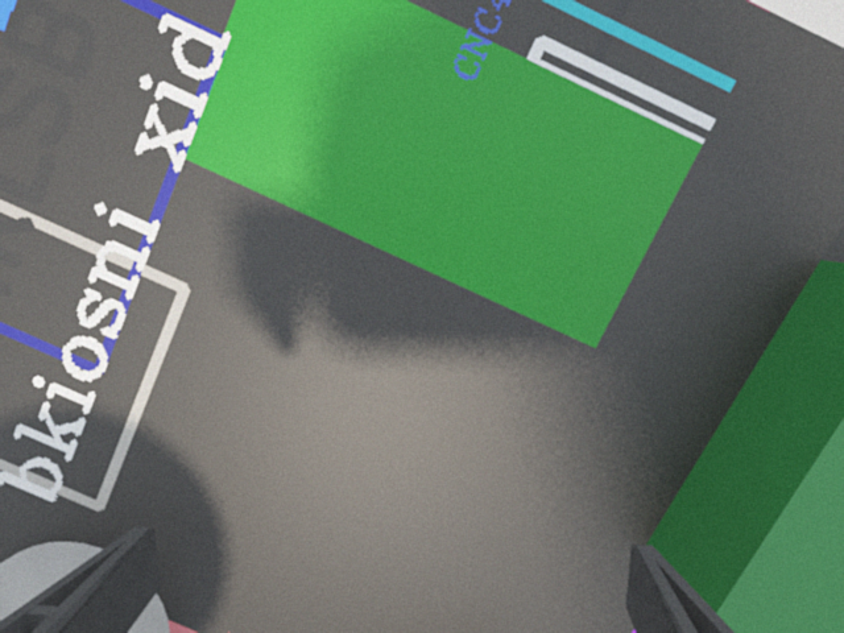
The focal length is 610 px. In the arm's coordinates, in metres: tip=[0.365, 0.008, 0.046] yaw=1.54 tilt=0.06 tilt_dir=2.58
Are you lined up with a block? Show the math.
Block: pixel (773, 483)
Going straight down, the gripper lands at: (409, 413)
Error right in the image ~ 0.084 m
Error up in the image ~ -0.004 m
Image right, in the arm's axes = (cos(yaw), sin(yaw)) = (cos(1.54), sin(1.54)) = (0.031, 1.000)
Image up, in the arm's axes = (-sin(yaw), cos(yaw)) = (-1.000, 0.031)
Move = error right * image right + error up * image up = 0.084 * (0.031, 1.000) + (-0.004) * (-1.000, 0.031) = (0.007, 0.084) m
New position = tip + move = (0.365, 0.008) + (0.007, 0.084) = (0.372, 0.092) m
Distance to move = sqrt(0.007**2 + 0.084**2) = 0.084 m
Lined up (within 0.02 m)? 0.084 >= 0.02, so no
